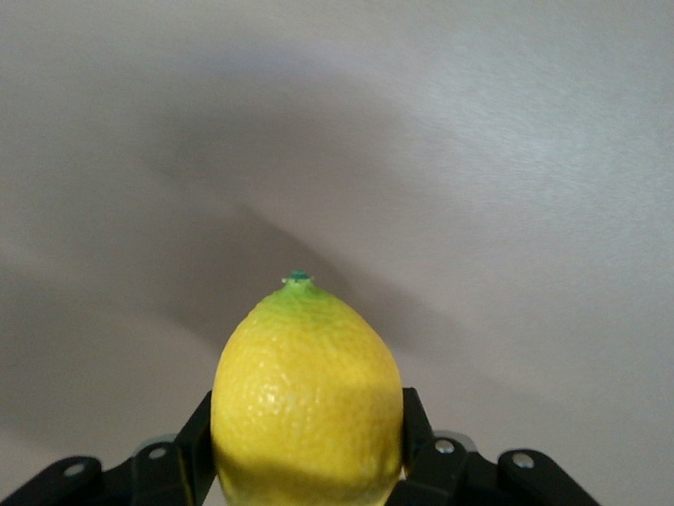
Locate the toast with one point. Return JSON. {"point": null}
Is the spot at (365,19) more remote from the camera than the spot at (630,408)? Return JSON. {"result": false}
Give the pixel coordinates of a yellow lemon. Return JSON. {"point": [305, 385]}
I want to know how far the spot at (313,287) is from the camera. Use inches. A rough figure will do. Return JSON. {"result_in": 5}
